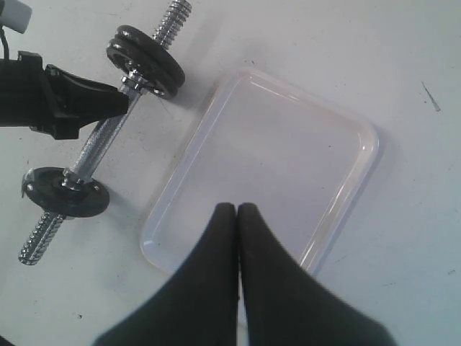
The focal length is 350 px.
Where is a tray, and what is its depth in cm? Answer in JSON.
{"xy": [288, 143], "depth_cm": 43.3}
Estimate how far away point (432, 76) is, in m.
0.418
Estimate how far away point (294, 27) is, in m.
0.464
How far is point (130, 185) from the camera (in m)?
0.462
